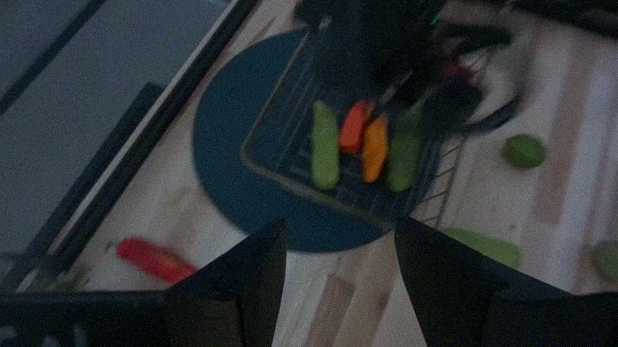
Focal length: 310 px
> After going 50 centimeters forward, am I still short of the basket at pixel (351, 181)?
no
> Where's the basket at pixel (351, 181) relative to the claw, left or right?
right
